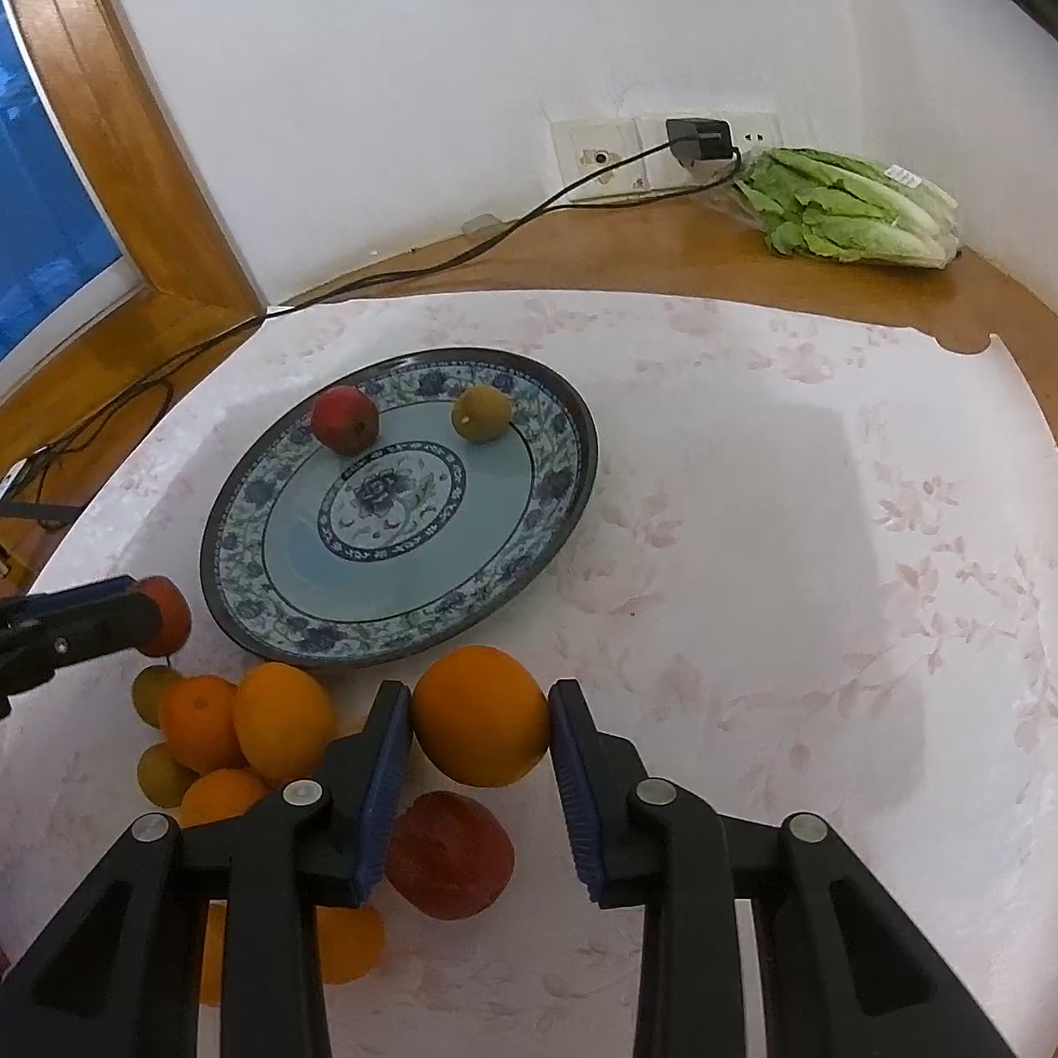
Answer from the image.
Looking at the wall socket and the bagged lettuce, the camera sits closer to the bagged lettuce.
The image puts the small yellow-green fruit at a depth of 0.207 meters.
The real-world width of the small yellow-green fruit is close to 0.026 meters.
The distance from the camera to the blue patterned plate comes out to 0.179 meters.
